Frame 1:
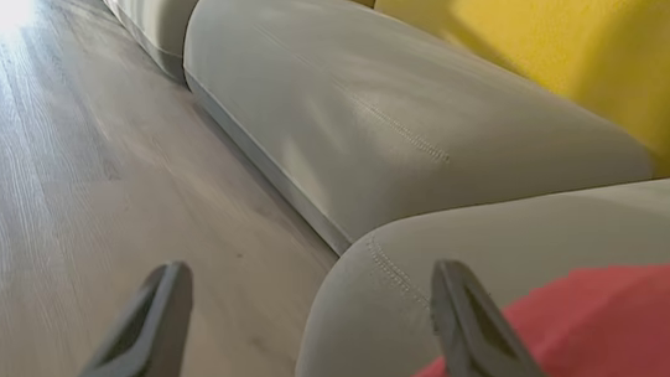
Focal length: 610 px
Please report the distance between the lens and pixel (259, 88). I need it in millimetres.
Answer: roughly 1298 millimeters
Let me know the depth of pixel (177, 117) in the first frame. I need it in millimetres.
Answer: roughly 1663 millimeters
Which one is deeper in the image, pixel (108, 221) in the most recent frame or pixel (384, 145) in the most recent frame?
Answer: pixel (108, 221) in the most recent frame
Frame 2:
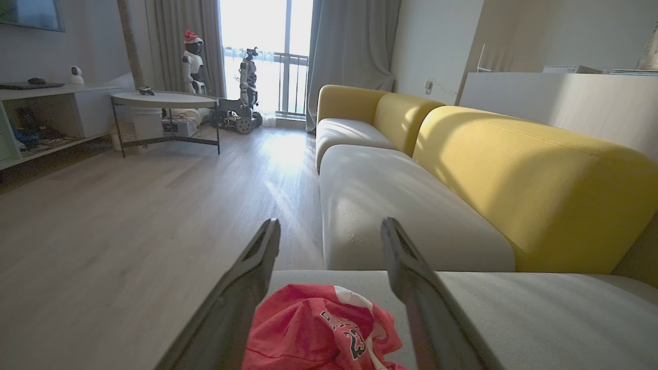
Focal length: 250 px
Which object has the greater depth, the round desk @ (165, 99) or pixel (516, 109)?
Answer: the round desk @ (165, 99)
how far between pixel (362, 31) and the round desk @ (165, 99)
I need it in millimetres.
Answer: roughly 2449 millimeters
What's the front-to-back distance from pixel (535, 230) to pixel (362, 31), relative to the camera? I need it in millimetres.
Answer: roughly 2489 millimeters
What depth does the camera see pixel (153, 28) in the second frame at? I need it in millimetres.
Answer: roughly 2842 millimeters
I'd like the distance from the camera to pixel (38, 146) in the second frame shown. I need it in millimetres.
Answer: roughly 1511 millimeters
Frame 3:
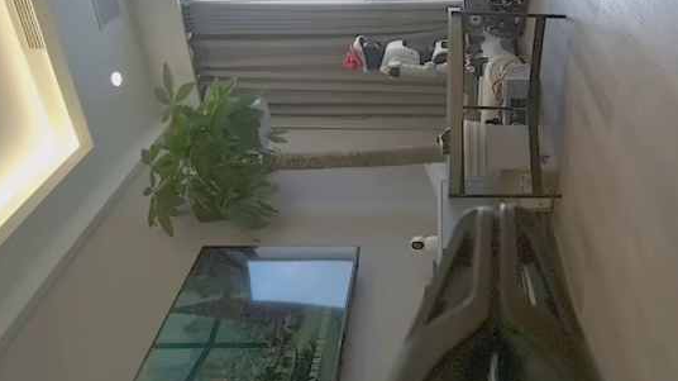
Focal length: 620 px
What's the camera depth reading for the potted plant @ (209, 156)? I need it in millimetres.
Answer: roughly 3400 millimeters
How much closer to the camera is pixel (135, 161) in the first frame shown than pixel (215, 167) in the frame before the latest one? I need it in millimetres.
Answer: 560 millimeters
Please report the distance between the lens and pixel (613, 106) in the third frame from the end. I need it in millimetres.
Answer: roughly 1199 millimeters
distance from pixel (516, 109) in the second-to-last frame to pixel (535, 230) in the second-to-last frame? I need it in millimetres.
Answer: roughly 752 millimeters
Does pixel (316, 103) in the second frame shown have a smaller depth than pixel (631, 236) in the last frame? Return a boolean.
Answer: false
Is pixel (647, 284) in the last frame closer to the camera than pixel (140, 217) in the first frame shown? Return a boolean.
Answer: false
